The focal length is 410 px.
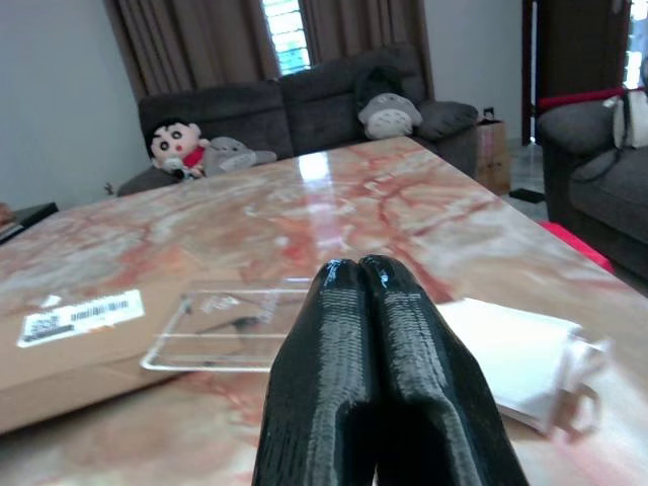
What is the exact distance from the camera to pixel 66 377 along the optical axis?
31.8 cm

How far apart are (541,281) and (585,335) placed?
7.5cm

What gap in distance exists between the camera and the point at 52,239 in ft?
2.599

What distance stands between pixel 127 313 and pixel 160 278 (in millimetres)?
126

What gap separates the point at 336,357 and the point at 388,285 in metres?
0.023

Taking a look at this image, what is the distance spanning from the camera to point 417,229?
50.3 centimetres

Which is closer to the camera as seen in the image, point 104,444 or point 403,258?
point 104,444

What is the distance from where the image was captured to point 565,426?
0.234 metres

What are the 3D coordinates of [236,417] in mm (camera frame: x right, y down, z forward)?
(-64, 124, 288)

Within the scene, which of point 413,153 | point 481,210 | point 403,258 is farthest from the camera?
point 413,153

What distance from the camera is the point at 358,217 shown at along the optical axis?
0.577m

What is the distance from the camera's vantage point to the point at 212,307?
0.401 meters

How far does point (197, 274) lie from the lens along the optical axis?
19.43 inches

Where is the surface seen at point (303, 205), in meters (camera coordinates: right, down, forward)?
(-0.039, -0.060, 0.670)

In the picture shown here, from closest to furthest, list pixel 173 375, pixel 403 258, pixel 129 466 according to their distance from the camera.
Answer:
1. pixel 129 466
2. pixel 173 375
3. pixel 403 258

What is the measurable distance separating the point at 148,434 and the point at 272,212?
42.5 centimetres

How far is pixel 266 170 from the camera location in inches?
37.03

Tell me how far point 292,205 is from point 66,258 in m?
0.385

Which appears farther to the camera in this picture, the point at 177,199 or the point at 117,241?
the point at 177,199

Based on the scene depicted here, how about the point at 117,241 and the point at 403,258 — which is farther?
the point at 117,241

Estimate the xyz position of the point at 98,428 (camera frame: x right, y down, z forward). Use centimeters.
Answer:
(-17.1, 14.0, 30.3)

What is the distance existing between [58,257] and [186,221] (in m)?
0.220

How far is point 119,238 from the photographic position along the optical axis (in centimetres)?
70.8
